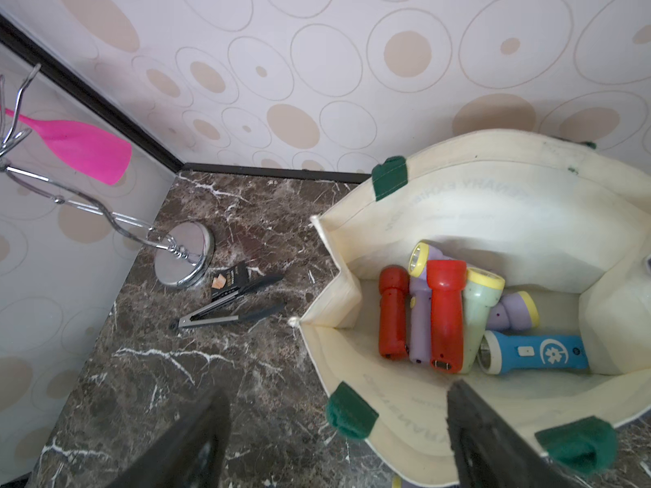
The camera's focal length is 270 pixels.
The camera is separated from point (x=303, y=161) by 60.5 cm.
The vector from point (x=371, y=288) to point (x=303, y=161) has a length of 31.3 cm.
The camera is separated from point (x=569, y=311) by 34.8 cm.
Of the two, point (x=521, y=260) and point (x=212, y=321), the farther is point (x=212, y=321).
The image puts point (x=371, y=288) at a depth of 44.3 cm.
